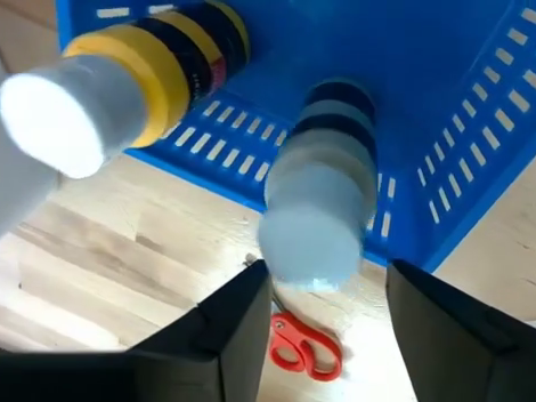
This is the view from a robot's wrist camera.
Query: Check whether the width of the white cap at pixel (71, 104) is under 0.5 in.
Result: Nope.
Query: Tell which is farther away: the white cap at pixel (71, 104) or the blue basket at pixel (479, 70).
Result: My answer is the blue basket.
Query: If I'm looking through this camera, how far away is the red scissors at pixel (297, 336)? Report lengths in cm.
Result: 26.5 cm from the camera.
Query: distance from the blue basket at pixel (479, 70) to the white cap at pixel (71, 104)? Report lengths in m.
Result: It comes to 0.140 m.
